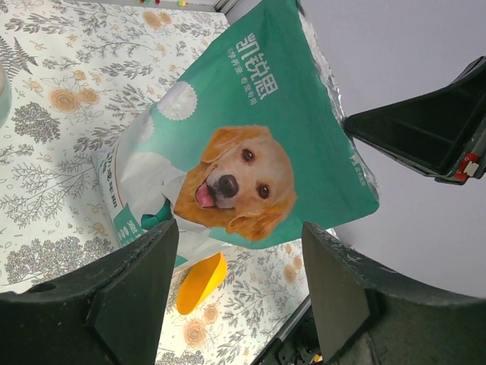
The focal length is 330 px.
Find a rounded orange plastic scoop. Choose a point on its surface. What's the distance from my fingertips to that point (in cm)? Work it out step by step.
Where the fingertips would meet: pixel (238, 227), depth ≈ 14.9 cm
Rounded orange plastic scoop: pixel (206, 276), depth ≈ 50.7 cm
Forward = object depth - fingertip depth = 50.7 - 14.9 = 35.8 cm
Right of the fingertips ≈ -5.4 cm
Down from the fingertips ≈ 12.0 cm
Straight-line distance = √(forward² + right² + down²) = √(35.8² + (-5.4)² + 12.0²) = 38.1 cm
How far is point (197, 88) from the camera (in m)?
0.325
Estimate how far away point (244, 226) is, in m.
0.321
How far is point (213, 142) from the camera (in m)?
0.329
